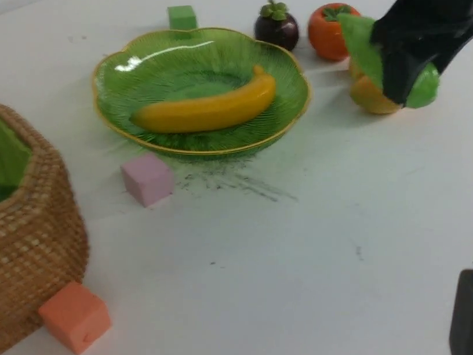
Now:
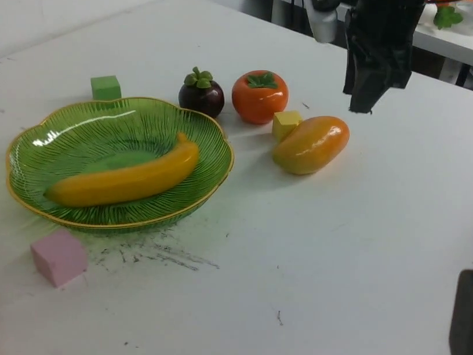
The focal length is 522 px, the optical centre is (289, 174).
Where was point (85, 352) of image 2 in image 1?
[172, 269]
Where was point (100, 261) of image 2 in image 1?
[185, 186]
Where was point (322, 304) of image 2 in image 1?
[401, 242]
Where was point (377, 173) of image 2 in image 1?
[459, 115]
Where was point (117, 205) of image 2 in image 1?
[198, 133]
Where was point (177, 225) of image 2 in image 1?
[256, 157]
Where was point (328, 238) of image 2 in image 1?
[408, 178]
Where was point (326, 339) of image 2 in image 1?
[405, 275]
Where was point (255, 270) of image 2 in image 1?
[333, 205]
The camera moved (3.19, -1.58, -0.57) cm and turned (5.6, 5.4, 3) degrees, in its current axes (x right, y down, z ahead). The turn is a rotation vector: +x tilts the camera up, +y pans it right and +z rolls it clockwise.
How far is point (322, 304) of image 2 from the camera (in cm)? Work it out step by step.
Match in image 1: (401, 242)
Lens distortion: small
Corrected for the turn = (401, 242) rotated by (-5.6, -5.4, -3) degrees = (357, 288)
Shift in x = 357 − 322 = 35 px
Pixels from centre = 357 − 289 = 68 px
Depth = (focal length × move right − pixels from centre × move ahead) / shift = (522 × 3.19 − 68 × (-0.57)) / 35 = (1665.18 − (-38.76)) / 35 = 1703.94 / 35 = 48.7 cm
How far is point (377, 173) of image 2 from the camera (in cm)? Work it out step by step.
Match in image 1: (459, 115)
Lens distortion: small
Corrected for the turn = (459, 115) rotated by (-5.6, -5.4, -3) degrees = (403, 160)
Shift in x = 403 − 377 = 26 px
Pixels from centre = 403 − 289 = 114 px
Depth = (focal length × move right − pixels from centre × move ahead) / shift = (522 × 3.19 − 114 × (-0.57)) / 26 = (1665.18 − (-64.98)) / 26 = 1730.16 / 26 = 66.5 cm
